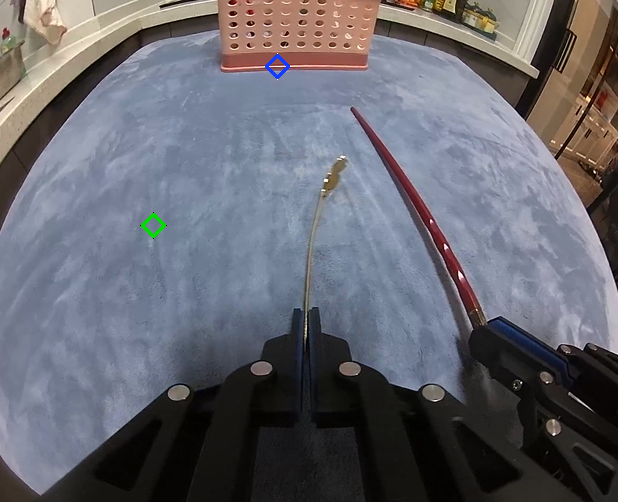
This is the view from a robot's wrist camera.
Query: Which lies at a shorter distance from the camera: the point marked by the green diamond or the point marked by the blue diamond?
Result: The point marked by the green diamond.
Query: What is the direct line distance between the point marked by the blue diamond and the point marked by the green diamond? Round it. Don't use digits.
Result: Twenty-three centimetres.
